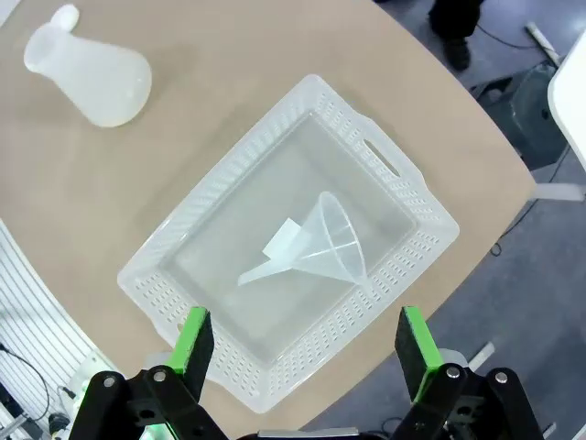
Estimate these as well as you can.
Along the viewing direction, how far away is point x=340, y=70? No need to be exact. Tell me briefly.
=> Point x=340, y=70 lies at roughly 368 millimetres from the camera.
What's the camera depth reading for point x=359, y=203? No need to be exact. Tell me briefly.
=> The scene depth at point x=359, y=203 is 380 millimetres.
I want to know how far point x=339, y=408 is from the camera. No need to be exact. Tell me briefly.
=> Point x=339, y=408 lies at roughly 1314 millimetres from the camera.
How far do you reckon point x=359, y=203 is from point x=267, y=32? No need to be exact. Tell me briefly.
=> Straight-line distance, point x=359, y=203 to point x=267, y=32: 239 millimetres.
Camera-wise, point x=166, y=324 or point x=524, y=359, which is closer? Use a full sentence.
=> Comparing how far point x=166, y=324 and point x=524, y=359 are from the camera, the nearer is point x=166, y=324.
